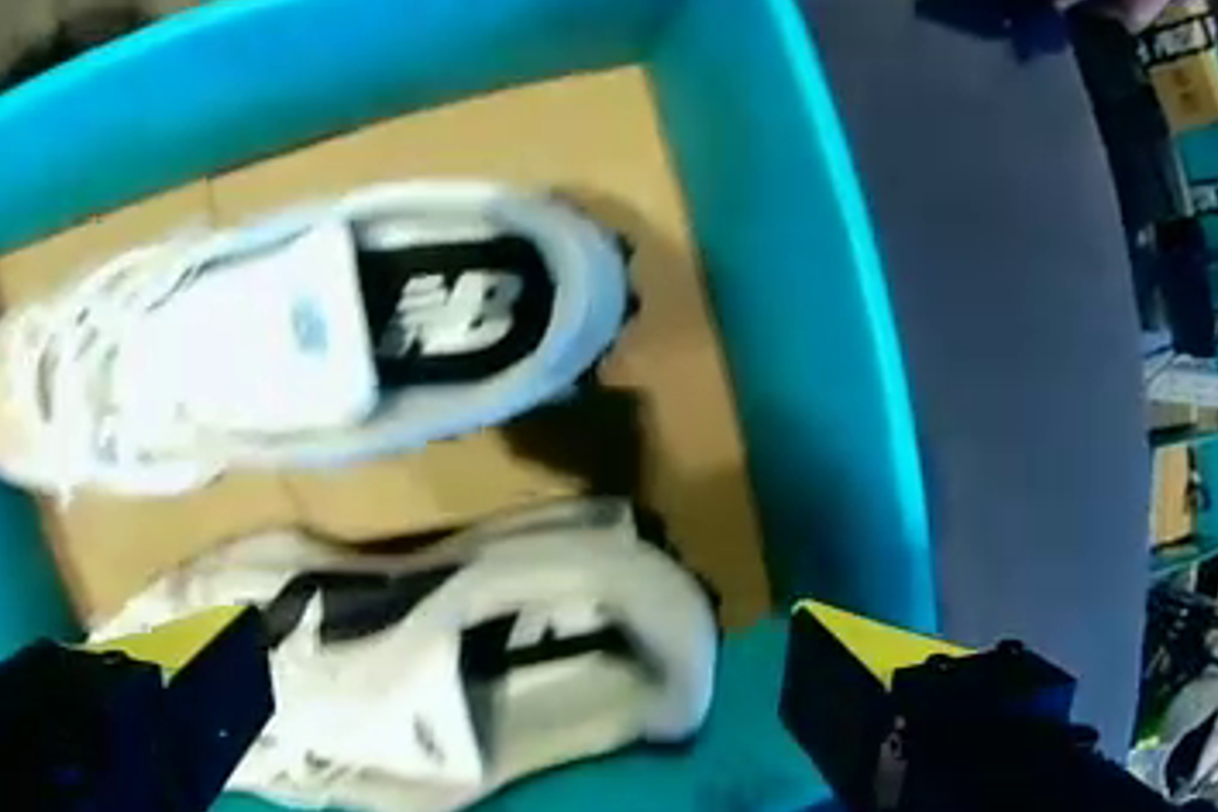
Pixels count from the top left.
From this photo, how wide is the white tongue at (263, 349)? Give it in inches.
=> About 2.2in, judging by the image.
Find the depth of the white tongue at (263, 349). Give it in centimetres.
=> Maybe 21.3cm.
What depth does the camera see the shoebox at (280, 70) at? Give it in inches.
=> It's about 8.9in away.
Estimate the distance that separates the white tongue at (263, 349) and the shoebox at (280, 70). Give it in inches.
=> That's roughly 3.8in.
